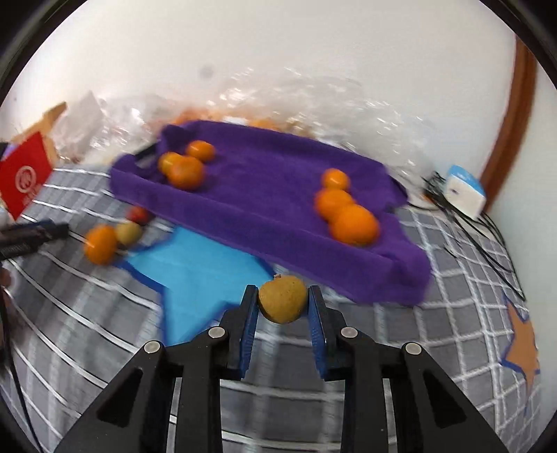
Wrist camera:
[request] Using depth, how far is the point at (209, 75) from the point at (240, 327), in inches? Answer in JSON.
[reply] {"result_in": 20.8}
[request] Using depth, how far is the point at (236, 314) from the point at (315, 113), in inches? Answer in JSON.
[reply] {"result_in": 15.2}
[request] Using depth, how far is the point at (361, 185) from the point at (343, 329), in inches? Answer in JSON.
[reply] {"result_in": 9.7}
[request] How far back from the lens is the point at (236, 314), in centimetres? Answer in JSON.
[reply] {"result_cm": 8.8}
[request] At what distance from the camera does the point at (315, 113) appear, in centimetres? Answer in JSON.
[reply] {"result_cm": 35.4}
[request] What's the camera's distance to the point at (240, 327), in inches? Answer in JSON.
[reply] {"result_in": 3.1}
